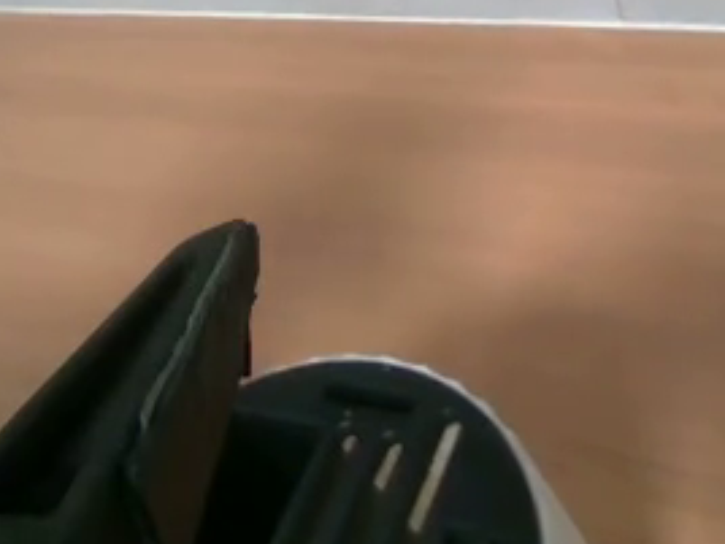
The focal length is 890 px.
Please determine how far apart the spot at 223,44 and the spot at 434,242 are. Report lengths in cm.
39.0 centimetres.
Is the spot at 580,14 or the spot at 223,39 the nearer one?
The spot at 580,14.
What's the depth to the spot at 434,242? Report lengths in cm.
58.7 centimetres.
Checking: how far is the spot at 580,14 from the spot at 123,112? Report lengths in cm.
43.3 centimetres.
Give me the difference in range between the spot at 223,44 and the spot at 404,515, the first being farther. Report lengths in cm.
63.6 centimetres.
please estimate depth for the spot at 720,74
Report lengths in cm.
58.2 centimetres.
